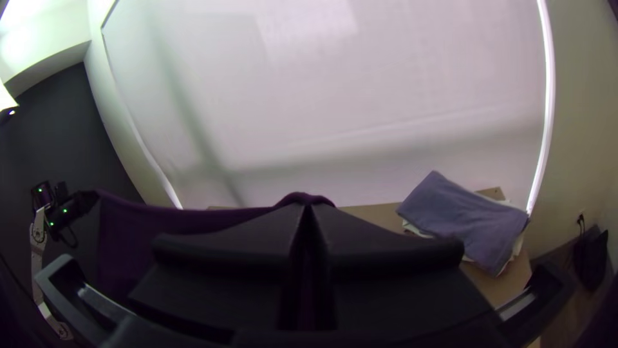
Pixel [143, 141] is more remote from the camera than pixel [136, 82] by 20.0 centimeters.
The vector from pixel [177, 198] to pixel [373, 31] has a length of 138.3 centimeters.
In this image, the depth of pixel [215, 37] is roughly 63.3 centimeters.
Pixel [177, 198] sits deeper in the scene than pixel [432, 178], by 69.6 centimeters.
The straight-line distance between pixel [215, 37] and pixel [143, 141] is 84.9 centimeters.
Measured point to point, pixel [432, 178] and pixel [377, 209] are 20.3 centimeters apart.
Pixel [373, 31] is at a depth of 51.0 centimeters.
As far as I can tell, pixel [377, 209] is 64.2 centimeters from the camera.
